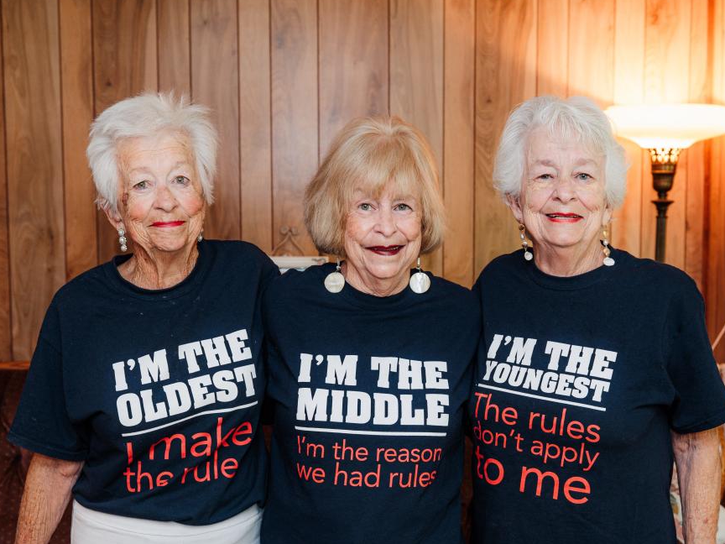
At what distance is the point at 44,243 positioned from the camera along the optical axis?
2.55m

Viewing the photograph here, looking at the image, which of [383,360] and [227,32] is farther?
[227,32]

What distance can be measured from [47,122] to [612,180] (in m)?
1.86

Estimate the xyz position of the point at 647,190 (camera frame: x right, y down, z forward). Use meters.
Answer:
(1.02, -0.29, 2.76)

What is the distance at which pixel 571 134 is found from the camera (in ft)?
4.60

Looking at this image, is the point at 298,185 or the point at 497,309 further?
the point at 298,185

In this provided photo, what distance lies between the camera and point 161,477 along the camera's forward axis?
53.2 inches

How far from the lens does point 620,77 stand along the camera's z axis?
271cm

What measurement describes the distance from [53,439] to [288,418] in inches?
16.4

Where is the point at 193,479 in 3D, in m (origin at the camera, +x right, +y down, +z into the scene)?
(-0.29, 0.36, 1.36)

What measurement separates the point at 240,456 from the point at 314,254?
1.35 metres

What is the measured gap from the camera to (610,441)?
1.29 metres

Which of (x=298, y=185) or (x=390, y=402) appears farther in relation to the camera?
(x=298, y=185)

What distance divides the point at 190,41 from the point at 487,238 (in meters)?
1.18

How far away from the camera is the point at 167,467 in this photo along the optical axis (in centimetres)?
136

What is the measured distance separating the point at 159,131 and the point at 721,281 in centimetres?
209

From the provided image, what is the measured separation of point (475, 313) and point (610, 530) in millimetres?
446

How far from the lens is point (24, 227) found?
254 centimetres

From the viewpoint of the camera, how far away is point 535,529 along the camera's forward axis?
132cm

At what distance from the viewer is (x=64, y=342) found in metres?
1.37

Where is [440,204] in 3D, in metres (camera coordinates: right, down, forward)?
(0.15, -0.13, 1.47)
